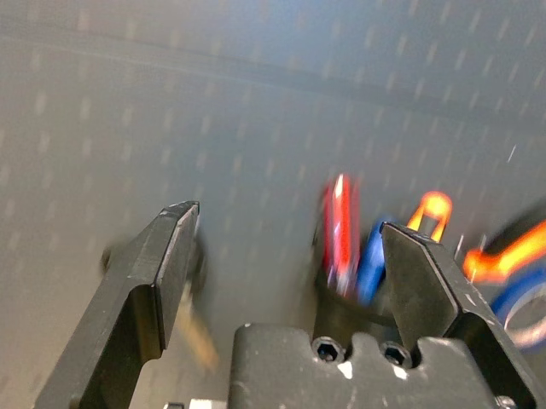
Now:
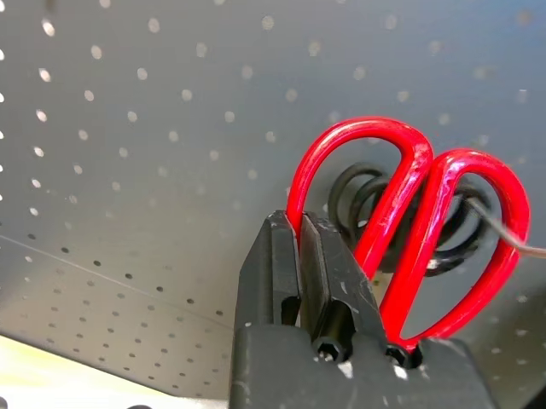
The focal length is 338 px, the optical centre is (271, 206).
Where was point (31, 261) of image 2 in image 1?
out of view
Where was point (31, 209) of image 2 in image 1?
out of view
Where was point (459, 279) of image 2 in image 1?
[262, 299]
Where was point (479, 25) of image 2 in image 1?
[165, 158]
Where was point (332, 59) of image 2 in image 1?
[88, 202]
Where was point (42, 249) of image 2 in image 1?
out of view
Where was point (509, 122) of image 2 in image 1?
[220, 198]
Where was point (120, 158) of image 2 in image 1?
out of view
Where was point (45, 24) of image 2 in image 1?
out of view
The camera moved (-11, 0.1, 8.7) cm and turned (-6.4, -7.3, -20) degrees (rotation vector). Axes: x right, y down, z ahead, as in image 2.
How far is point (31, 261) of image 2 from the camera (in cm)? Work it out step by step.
In image 1: out of view, so can't triangulate
Estimated depth ~ 24.1 cm
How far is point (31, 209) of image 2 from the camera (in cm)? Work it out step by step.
In image 1: out of view, so can't triangulate
Estimated depth ~ 21.6 cm
